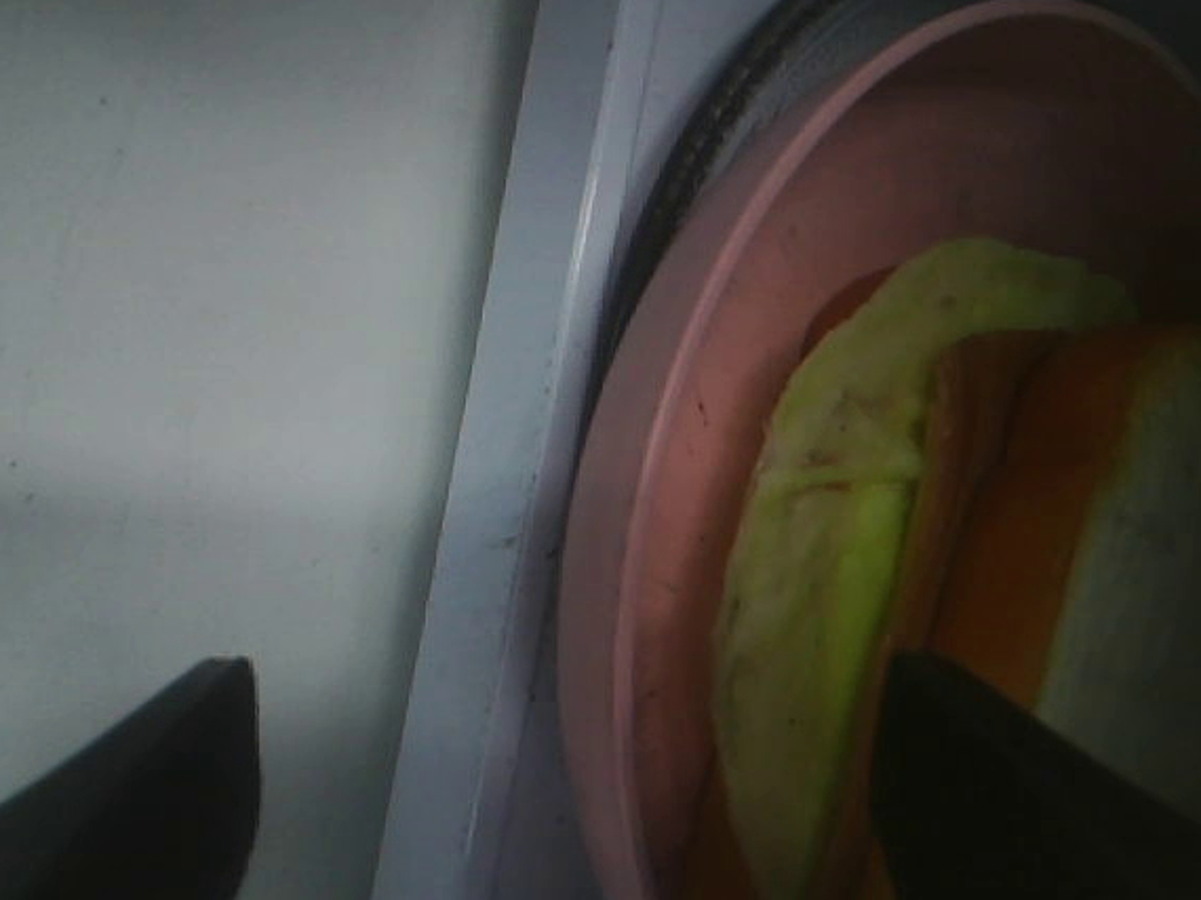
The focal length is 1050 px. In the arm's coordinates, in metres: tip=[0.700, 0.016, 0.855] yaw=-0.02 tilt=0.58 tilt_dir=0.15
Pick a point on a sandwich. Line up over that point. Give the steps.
Sandwich: at (843, 605)
Going straight down, the gripper lands at: (263, 496)
Error right in the image ≈ 0.079 m
Error up in the image ≈ -0.012 m
Image right, in the arm's axes = (cos(yaw), sin(yaw)) = (cos(-0.02), sin(-0.02)) = (1.000, -0.020)
Image up, in the arm's axes = (-sin(yaw), cos(yaw)) = (0.020, 1.000)
Move = error right × image right + error up × image up = 0.079 × (1.000, -0.020) + (-0.012) × (0.020, 1.000) = (0.079, -0.014) m
Goal = tip + move = (0.700, 0.016) + (0.079, -0.014) = (0.779, 0.002) m
Length of the move = √(0.079² + (-0.014)²) = 0.080 m
Lined up to begin with (within 0.02 m)? 0.080 ≥ 0.02, so no
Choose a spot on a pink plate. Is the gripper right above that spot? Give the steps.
Pink plate: at (675, 523)
Going straight down, the gripper lands at: (263, 496)
Error right in the image ≈ 0.053 m
Error up in the image ≈ 0.003 m
Image right, in the arm's axes = (cos(yaw), sin(yaw)) = (cos(-0.02), sin(-0.02)) = (1.000, -0.020)
Image up, in the arm's axes = (-sin(yaw), cos(yaw)) = (0.020, 1.000)
Move = error right × image right + error up × image up = 0.053 × (1.000, -0.020) + 0.003 × (0.020, 1.000) = (0.053, 0.002) m
Goal = tip + move = (0.700, 0.016) + (0.053, 0.002) = (0.753, 0.018) m
Length of the move = √(0.053² + 0.002²) = 0.053 m
Lined up (within 0.02 m)? 0.053 ≥ 0.02, so no
